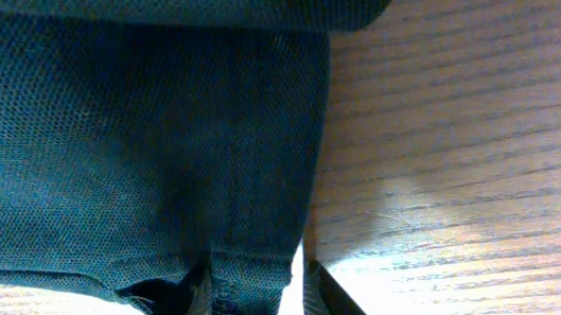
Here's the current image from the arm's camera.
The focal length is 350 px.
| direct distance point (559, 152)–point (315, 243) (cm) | 6.1 |
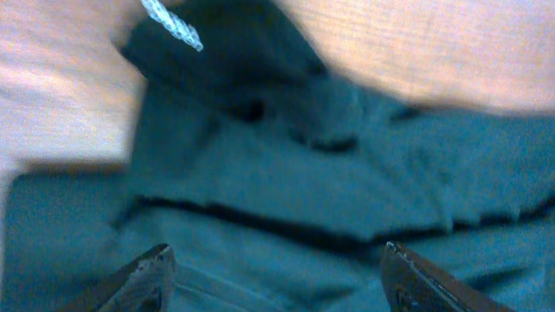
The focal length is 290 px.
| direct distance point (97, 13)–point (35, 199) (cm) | 12.1 |
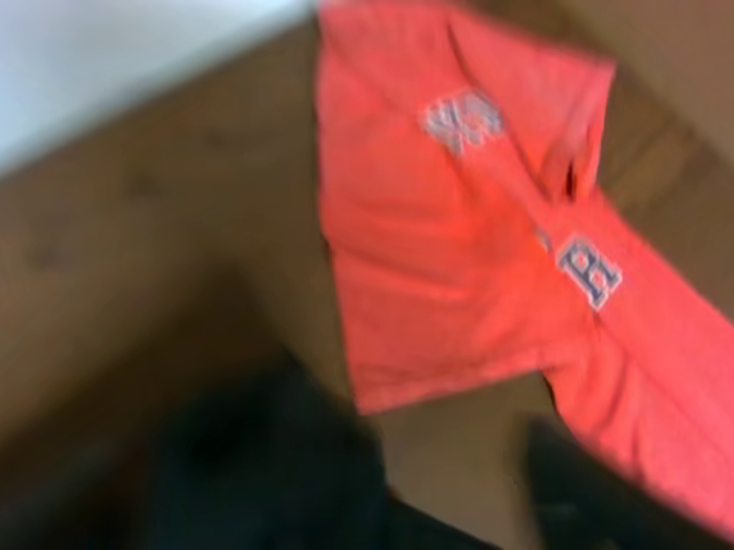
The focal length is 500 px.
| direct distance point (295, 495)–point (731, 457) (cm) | 32.3 |
